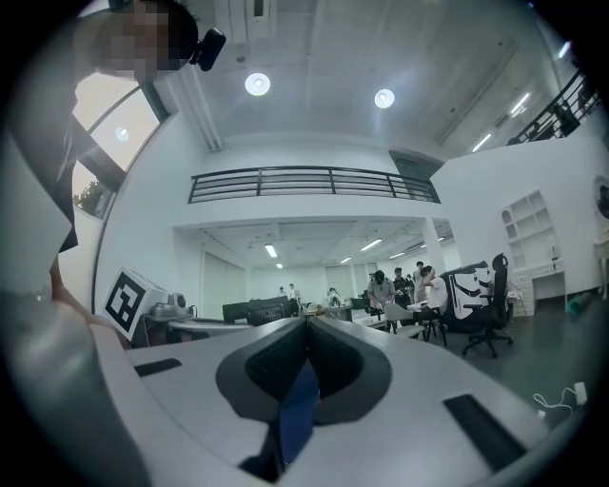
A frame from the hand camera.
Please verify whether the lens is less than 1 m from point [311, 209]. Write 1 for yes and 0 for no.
0
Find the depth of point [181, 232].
2.72 m
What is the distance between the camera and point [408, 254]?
7.46 m
